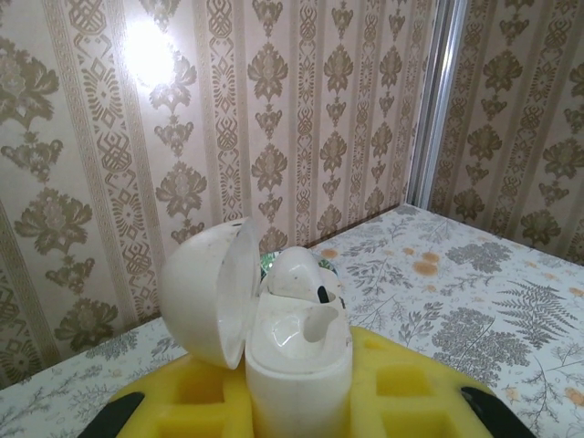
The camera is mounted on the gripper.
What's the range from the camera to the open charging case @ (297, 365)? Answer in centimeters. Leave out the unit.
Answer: 6.0
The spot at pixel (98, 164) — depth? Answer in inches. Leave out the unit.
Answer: 14.9
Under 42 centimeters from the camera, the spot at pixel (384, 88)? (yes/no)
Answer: no
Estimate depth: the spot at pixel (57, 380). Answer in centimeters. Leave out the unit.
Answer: 37.8
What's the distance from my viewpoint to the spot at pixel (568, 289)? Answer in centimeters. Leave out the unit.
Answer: 54.0
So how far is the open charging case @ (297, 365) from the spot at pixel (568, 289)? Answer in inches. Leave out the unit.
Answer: 25.3
